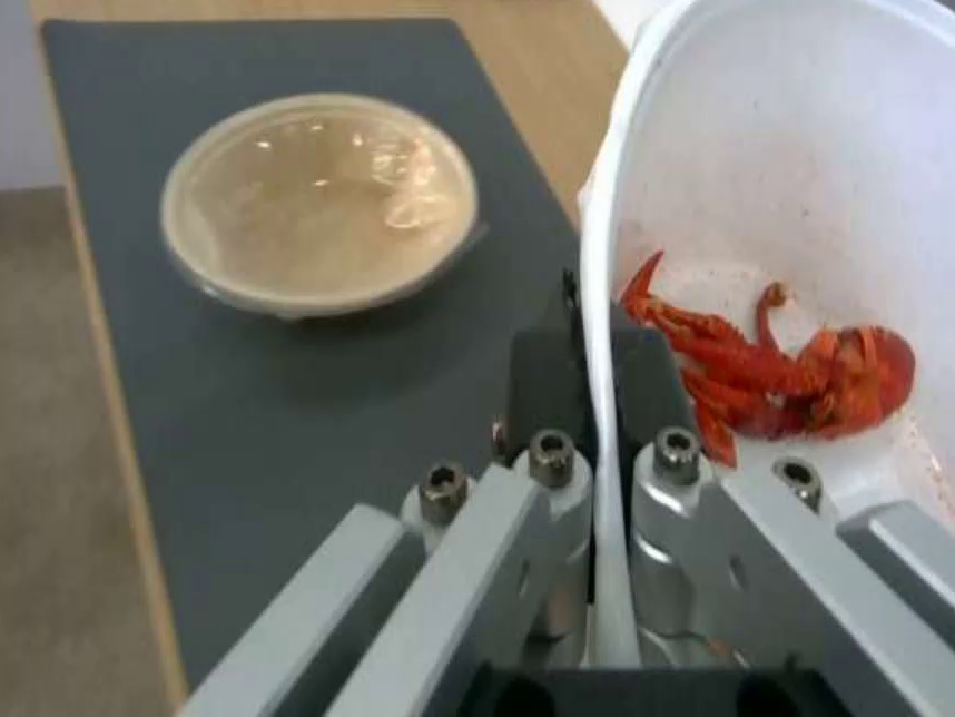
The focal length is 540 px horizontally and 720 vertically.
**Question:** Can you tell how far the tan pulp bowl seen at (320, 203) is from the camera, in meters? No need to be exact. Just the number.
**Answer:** 0.43

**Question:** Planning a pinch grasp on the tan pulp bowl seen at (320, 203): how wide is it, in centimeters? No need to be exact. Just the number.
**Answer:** 15

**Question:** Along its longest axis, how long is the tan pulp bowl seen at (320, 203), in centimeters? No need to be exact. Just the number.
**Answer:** 21

